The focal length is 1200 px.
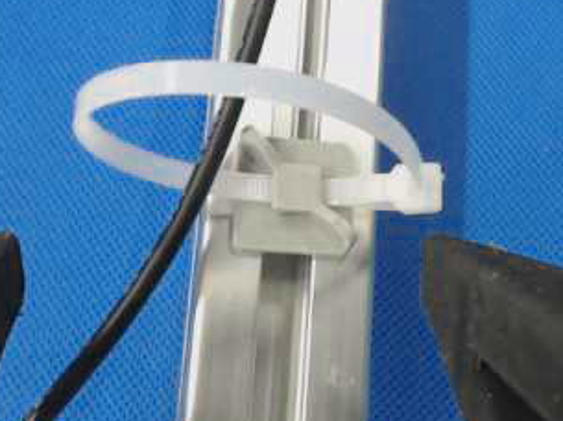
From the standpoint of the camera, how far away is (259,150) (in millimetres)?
198

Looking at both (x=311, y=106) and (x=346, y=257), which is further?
(x=346, y=257)

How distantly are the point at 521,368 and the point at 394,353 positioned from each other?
106mm

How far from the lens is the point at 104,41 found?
0.243 m

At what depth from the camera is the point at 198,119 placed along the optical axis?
9.47 inches

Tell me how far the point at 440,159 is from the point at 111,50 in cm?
7.0

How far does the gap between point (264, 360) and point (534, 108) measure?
0.085m

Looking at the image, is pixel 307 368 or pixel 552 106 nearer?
pixel 307 368

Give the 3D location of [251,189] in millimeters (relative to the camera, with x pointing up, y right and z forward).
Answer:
(3, -5, 197)

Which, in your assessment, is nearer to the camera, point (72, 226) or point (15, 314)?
point (15, 314)

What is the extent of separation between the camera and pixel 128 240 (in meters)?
0.228

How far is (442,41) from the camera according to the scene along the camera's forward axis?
250 millimetres

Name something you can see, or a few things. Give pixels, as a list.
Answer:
- wire (200, 187)

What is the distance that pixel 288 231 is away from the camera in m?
0.197

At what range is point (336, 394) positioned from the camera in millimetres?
193

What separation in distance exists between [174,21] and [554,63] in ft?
0.260

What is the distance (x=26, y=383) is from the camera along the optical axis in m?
0.216

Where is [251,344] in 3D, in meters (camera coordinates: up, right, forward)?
(-0.022, -0.005, 0.196)
